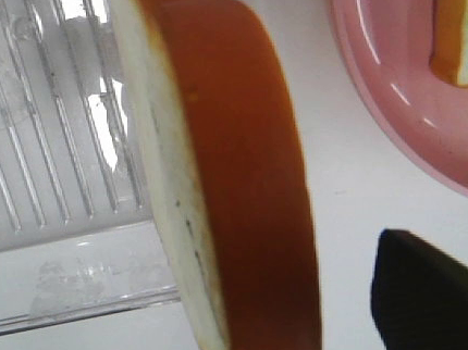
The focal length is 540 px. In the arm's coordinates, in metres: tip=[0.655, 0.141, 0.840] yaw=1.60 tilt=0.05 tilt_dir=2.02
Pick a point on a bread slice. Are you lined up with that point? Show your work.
Bread slice: pixel (220, 147)
Going straight down, the gripper lands at: (178, 270)
Gap right in the image ≈ 0.004 m
Gap up in the image ≈ 0.039 m
Image right, in the arm's axes = (cos(yaw), sin(yaw)) = (cos(1.60), sin(1.60)) = (-0.029, 1.000)
Image up, in the arm's axes = (-sin(yaw), cos(yaw)) = (-1.000, -0.029)
Move = gap right × image right + gap up × image up = 0.004 × (-0.029, 1.000) + 0.039 × (-1.000, -0.029) = (-0.039, 0.003) m
New position = tip + move = (0.655, 0.141) + (-0.039, 0.003) = (0.616, 0.144) m
Distance to move = √((-0.039)² + 0.003²) = 0.039 m
Lined up (within 0.02 m)? 0.039 ≥ 0.02, so no
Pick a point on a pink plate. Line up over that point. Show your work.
Pink plate: pixel (465, 134)
Going straight down, the gripper lands at: (178, 270)
Gap right in the image ≈ 0.122 m
Gap up in the image ≈ -0.003 m
Image right, in the arm's axes = (cos(yaw), sin(yaw)) = (cos(1.60), sin(1.60)) = (-0.029, 1.000)
Image up, in the arm's axes = (-sin(yaw), cos(yaw)) = (-1.000, -0.029)
Move = gap right × image right + gap up × image up = 0.122 × (-0.029, 1.000) + (-0.003) × (-1.000, -0.029) = (-0.001, 0.122) m
New position = tip + move = (0.655, 0.141) + (-0.001, 0.122) = (0.654, 0.263) m
Distance to move = √((-0.001)² + 0.122²) = 0.122 m
Lined up before moving (within 0.02 m)? 0.122 ≥ 0.02, so no
